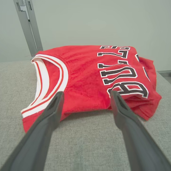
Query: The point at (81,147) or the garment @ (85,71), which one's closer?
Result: point at (81,147)
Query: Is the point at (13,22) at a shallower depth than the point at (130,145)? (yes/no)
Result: No
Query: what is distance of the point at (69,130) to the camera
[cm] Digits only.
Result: 17.7
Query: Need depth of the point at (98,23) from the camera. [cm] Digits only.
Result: 57.8
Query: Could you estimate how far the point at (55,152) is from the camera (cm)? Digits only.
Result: 15.5
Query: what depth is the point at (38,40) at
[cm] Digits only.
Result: 59.7
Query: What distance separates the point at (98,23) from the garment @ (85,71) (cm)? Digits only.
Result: 46.7
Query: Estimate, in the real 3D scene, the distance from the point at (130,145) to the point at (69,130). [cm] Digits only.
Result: 12.5
